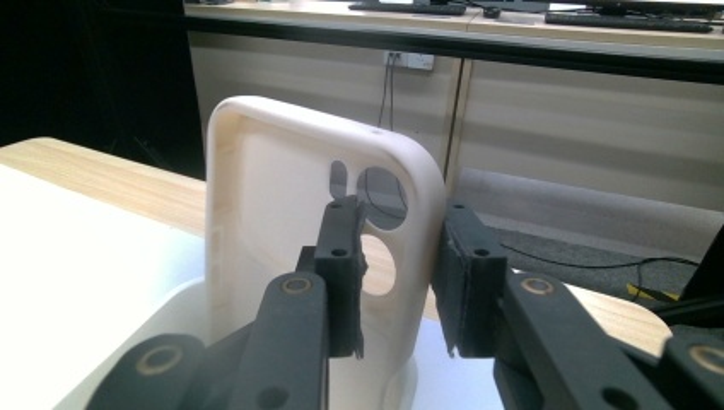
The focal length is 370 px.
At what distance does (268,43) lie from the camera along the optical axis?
1.412 metres

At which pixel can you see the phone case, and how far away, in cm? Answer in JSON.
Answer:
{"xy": [282, 212], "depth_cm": 11.3}

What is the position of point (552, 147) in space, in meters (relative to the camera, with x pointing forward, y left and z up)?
(1.235, -0.639, 0.187)

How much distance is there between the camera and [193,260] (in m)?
0.297

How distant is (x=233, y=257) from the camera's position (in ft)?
0.455

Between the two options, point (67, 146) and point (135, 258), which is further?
point (67, 146)

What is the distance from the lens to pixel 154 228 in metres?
0.332

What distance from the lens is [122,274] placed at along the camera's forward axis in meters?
0.282

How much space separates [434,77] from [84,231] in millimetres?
1141

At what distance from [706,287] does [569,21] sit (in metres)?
0.829

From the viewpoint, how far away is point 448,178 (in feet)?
4.708

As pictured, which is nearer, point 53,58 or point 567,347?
point 567,347

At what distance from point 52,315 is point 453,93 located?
48.11 inches

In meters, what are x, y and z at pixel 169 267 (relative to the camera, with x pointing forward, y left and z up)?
(0.289, 0.150, -0.050)

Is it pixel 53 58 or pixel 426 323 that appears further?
pixel 53 58

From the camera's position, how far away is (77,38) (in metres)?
1.273

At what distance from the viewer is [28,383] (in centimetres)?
20.8

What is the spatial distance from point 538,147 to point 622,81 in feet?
0.961
